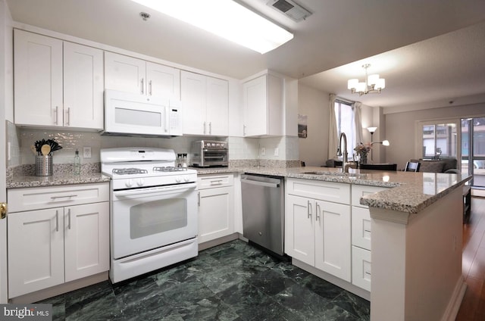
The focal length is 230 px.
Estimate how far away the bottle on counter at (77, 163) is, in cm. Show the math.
Edges: (77, 148), (77, 174)
True size ≈ 25.5 cm
Size in pixels = 174 − 148 = 26 px
Depth = focal length × true size / size in pixels = 230 × 25.5 / 26 = 225.6 cm
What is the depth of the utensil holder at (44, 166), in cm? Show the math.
Edges: (41, 154), (41, 176)
True size ≈ 18.7 cm
Size in pixels = 176 − 154 = 22 px
Depth = focal length × true size / size in pixels = 230 × 18.7 / 22 = 195.5 cm
